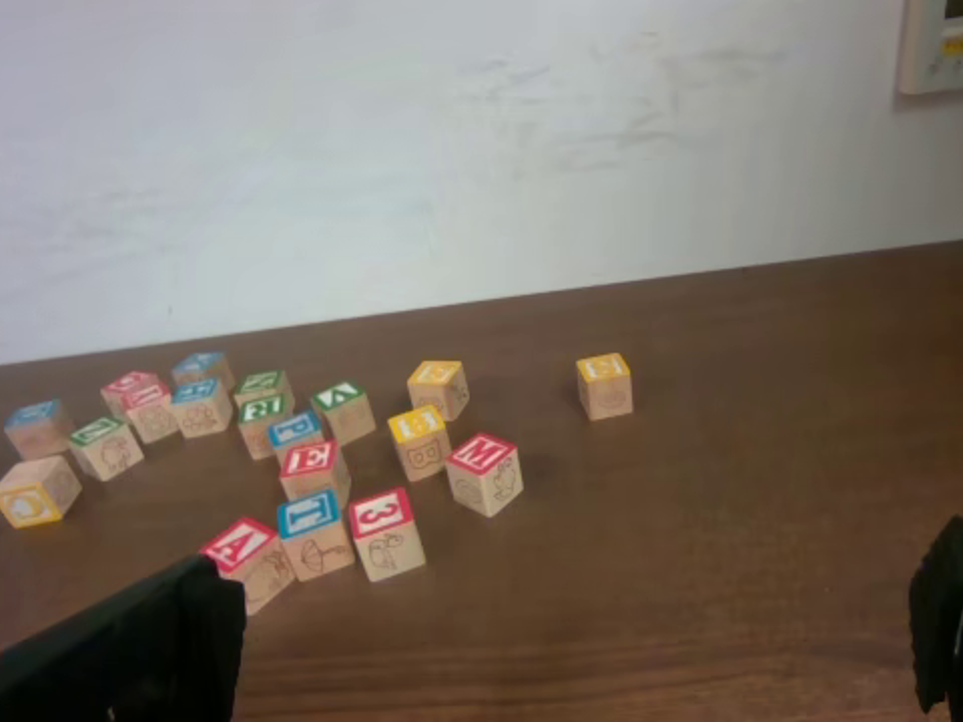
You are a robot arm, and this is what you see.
As far as I can tell, the cube @ 315,540 is 12.9 inches from the camera.
Width-wise, the block @ 382,522 comes in at 1.1 inches.
The real width of the cube @ 315,540 is roughly 1.2 inches.
The distance of the cube @ 315,540 from the block @ 382,522 is about 1.4 inches.
